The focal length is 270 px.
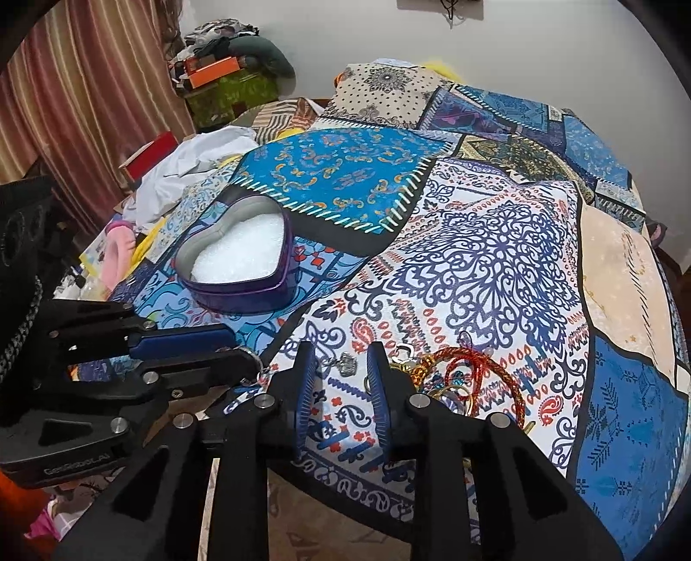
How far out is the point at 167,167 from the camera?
2.158 feet

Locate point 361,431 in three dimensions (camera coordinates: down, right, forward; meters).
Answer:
(0.062, 0.010, 0.100)

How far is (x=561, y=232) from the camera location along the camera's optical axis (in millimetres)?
144

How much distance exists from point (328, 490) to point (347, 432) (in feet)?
0.090

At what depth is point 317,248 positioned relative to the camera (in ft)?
0.714

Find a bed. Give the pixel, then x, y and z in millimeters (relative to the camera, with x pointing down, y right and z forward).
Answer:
(496,241), at (-27, 98, 141)

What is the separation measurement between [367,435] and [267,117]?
44.41 inches

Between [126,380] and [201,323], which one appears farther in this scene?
[201,323]

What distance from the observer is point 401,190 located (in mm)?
240

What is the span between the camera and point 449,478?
4.6 centimetres

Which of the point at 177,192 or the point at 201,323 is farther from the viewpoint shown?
the point at 177,192

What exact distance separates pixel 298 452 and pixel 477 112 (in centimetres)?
66.2

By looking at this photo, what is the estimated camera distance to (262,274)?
0.584 feet

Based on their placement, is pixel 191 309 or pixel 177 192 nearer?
pixel 191 309

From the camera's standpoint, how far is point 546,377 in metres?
0.098

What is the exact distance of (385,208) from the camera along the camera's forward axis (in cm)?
23.6

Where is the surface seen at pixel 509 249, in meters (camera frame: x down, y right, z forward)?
(-0.022, 0.105, 0.137)

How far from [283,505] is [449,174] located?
29.1cm
